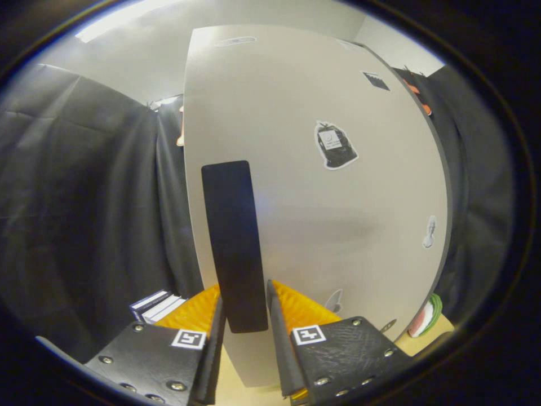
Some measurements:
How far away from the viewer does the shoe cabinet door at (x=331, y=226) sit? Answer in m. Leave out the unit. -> 0.166
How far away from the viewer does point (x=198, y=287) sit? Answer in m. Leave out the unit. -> 0.684
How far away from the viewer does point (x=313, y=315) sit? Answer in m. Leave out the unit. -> 0.087
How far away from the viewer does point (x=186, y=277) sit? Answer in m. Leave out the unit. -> 0.692
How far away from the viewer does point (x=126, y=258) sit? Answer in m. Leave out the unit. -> 0.514
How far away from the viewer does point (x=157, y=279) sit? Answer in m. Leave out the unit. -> 0.622
